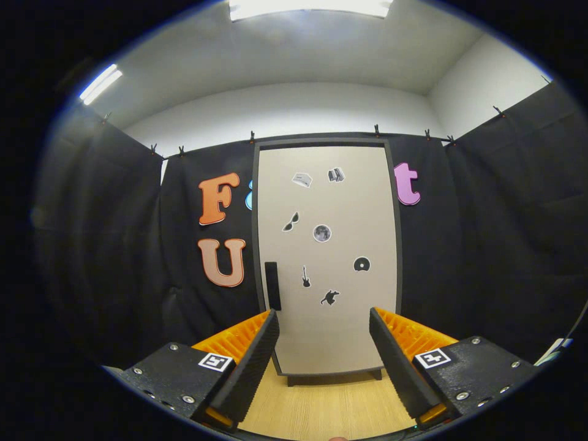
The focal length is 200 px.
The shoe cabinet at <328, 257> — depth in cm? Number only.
49.5

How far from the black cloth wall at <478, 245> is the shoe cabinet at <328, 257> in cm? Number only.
96.5

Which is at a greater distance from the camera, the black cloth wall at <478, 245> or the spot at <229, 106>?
spot at <229, 106>

